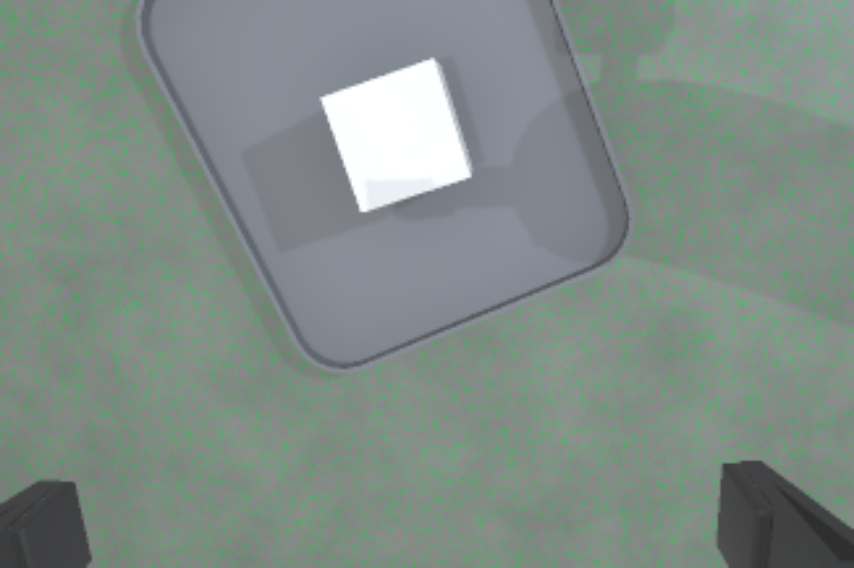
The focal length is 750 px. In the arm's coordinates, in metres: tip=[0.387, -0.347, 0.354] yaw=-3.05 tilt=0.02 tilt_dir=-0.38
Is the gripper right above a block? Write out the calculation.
Block: at (399, 134)
Going straight down, the gripper lands at: (459, 234)
Gap right in the picture ≈ -0.022 m
Gap up in the picture ≈ 0.049 m
Picture right, in the arm's axes = (cos(yaw), sin(yaw)) = (cos(-3.05), sin(-3.05)) = (-0.996, -0.091)
Picture up, in the arm's axes = (-sin(yaw), cos(yaw)) = (0.091, -0.996)
Move = gap right * picture right + gap up * picture up = -0.022 * (-0.996, -0.091) + 0.049 * (0.091, -0.996) = (0.026, -0.047) m
Goal = tip + move = (0.387, -0.347) + (0.026, -0.047) = (0.413, -0.394) m
Length of the move = sqrt(0.026^2 + (-0.047)^2) = 0.054 m
Lined up (within 0.02 m)? 0.054 >= 0.02, so no
